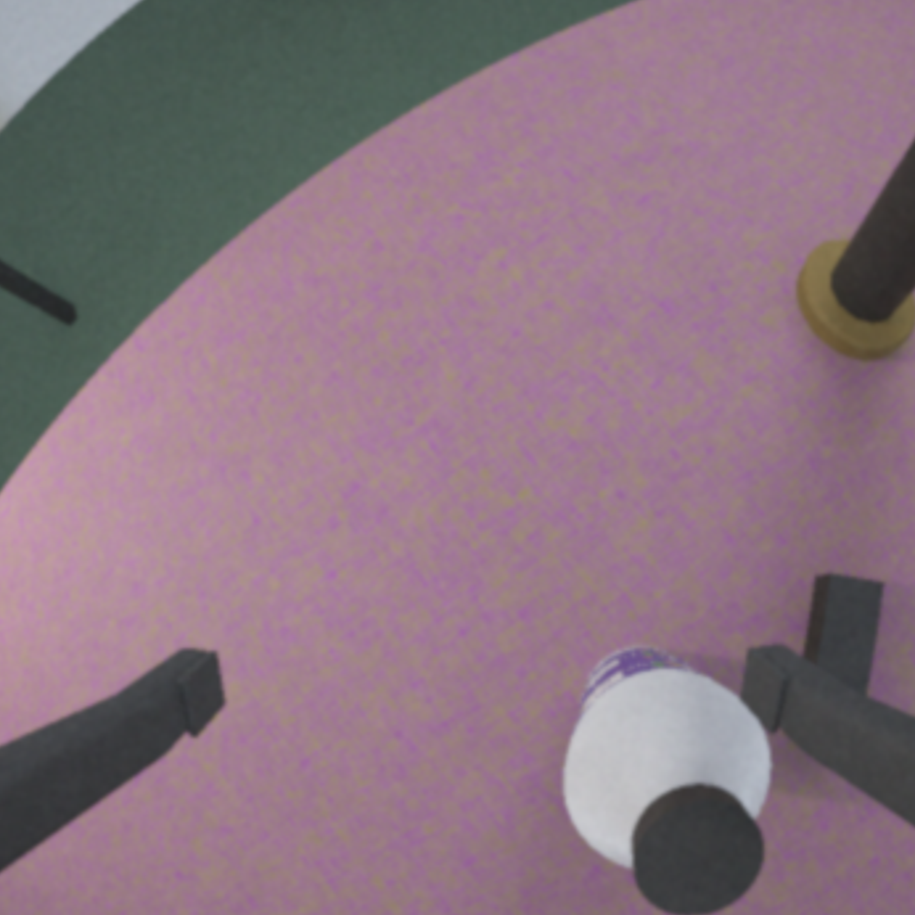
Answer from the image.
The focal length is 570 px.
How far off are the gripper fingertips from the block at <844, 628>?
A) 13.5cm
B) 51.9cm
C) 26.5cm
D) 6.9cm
C

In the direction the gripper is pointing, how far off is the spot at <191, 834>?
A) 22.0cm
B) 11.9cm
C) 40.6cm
A

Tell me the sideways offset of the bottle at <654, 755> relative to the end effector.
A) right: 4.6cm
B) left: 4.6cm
A

